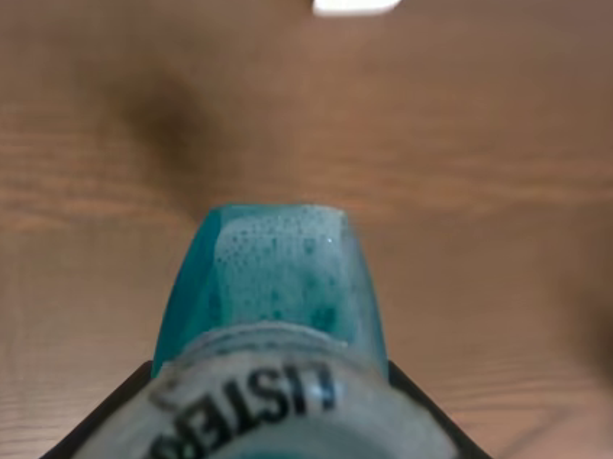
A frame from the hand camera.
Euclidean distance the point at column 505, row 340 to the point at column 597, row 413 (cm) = 11.2
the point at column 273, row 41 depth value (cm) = 39.5
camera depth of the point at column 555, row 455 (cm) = 42.4
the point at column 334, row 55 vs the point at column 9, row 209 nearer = point at column 9, row 209
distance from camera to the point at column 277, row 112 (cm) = 38.6
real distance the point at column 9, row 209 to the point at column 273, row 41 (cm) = 24.6
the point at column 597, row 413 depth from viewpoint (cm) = 44.5
